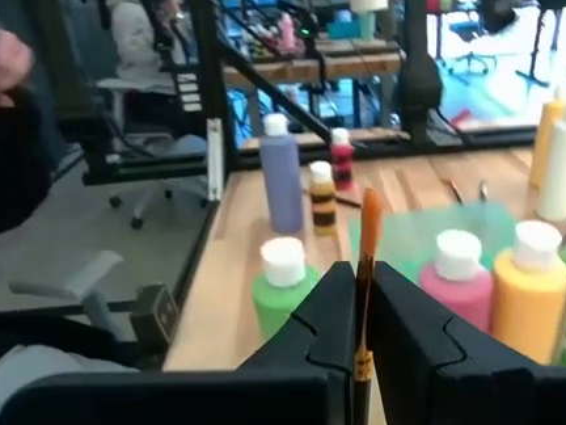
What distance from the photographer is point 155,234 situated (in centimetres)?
235.2

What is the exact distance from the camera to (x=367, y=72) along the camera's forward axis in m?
1.734

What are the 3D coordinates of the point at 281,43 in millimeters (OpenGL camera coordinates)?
(-4, 777, -1970)

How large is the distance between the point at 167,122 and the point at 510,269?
2.009 metres

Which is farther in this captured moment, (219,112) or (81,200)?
(81,200)

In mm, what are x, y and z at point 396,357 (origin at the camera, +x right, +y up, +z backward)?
(21, -27, -77)

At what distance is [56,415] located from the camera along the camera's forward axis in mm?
36

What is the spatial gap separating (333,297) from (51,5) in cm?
80.1

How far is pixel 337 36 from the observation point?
7.193 ft

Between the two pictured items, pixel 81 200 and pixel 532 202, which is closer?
pixel 532 202

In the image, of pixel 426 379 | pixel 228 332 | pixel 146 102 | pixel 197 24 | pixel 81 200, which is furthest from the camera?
pixel 81 200

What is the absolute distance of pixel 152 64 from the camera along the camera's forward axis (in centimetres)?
203.2

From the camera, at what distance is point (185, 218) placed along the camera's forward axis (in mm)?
2457

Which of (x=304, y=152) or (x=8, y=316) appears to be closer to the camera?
(x=8, y=316)

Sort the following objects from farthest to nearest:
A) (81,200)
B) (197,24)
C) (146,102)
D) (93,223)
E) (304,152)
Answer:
(81,200), (93,223), (146,102), (304,152), (197,24)

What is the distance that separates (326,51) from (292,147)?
144.5 cm

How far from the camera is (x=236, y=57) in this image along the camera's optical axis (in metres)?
0.730

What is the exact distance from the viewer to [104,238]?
7.826 ft

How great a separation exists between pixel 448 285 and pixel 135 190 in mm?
2788

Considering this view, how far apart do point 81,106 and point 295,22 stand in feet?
5.051

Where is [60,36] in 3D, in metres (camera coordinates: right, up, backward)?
(-0.357, 0.286, -0.727)

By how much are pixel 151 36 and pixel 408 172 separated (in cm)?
166.4

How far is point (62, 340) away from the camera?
2.465 feet
